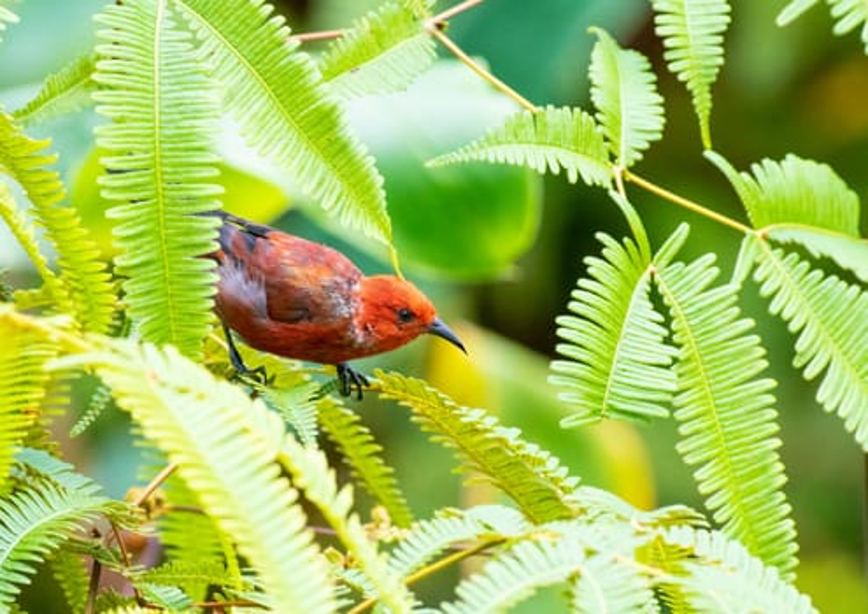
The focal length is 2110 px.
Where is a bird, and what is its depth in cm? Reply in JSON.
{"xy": [313, 302], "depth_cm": 75.7}
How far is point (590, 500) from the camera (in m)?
0.544
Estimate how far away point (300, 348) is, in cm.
75.1
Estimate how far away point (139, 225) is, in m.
0.535
